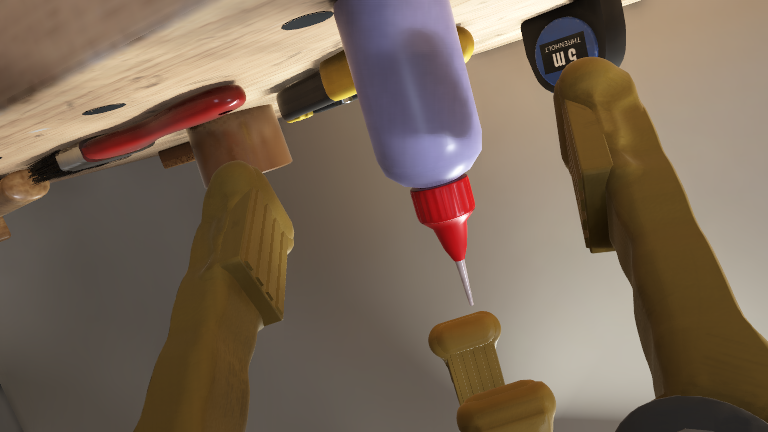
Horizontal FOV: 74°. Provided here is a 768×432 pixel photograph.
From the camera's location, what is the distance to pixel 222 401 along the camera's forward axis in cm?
9.0

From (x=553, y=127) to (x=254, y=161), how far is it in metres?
0.420

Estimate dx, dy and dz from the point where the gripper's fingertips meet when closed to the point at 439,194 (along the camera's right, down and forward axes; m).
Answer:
(0.011, 0.007, 0.032)

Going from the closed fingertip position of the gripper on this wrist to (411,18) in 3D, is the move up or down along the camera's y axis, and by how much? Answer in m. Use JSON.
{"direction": "up", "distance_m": 0.043}

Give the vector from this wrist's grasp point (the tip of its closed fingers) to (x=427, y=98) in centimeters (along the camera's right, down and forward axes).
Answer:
(0.6, -2.1, 1.7)

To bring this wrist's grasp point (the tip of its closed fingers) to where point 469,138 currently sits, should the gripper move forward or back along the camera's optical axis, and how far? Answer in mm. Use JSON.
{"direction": "forward", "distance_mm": 24}

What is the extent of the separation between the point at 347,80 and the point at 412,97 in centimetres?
13.5

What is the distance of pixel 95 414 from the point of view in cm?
150.9

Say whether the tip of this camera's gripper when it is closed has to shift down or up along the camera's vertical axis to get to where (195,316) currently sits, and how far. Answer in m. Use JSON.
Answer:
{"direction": "down", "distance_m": 0.034}

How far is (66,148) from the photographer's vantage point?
1.099 feet

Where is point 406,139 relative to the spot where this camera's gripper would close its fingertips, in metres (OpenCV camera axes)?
(0.000, -0.009, 0.021)

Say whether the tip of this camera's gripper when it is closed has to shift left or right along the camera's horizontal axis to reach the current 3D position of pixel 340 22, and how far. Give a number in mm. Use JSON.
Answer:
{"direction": "left", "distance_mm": 20}

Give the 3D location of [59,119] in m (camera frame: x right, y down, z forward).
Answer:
(-0.145, -0.043, 0.227)

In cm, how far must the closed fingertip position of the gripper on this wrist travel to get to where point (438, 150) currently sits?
2.3

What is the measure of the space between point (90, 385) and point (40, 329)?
227mm

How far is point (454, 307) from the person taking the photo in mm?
851

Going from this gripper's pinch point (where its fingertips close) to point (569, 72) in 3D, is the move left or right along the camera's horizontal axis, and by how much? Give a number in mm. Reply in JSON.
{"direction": "right", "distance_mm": 34}

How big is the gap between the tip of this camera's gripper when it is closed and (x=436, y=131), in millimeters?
24

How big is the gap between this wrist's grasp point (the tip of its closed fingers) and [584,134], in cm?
4.7

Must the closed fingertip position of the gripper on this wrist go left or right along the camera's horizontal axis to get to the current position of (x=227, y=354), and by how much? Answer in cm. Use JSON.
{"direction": "left", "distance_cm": 3.7}
